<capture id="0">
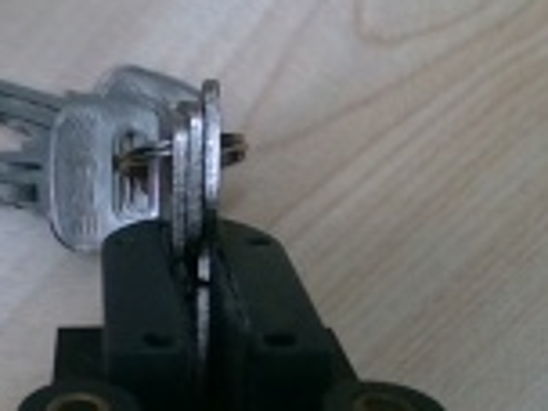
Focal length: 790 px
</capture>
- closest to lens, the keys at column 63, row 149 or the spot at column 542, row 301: keys at column 63, row 149
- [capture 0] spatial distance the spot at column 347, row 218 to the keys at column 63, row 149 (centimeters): 5.3
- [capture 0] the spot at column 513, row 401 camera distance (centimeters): 13.8
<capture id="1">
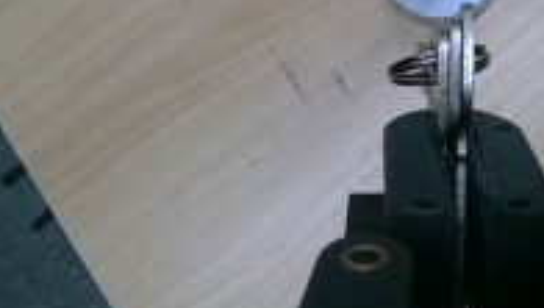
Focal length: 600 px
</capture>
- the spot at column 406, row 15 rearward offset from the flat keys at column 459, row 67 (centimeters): 20.2
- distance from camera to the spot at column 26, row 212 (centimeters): 111.6
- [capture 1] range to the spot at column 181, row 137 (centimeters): 33.6
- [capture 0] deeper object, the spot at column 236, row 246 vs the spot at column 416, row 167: spot at column 416, row 167
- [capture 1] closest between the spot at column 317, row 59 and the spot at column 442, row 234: spot at column 442, row 234
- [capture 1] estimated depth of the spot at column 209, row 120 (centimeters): 33.1
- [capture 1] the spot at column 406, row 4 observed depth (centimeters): 28.9
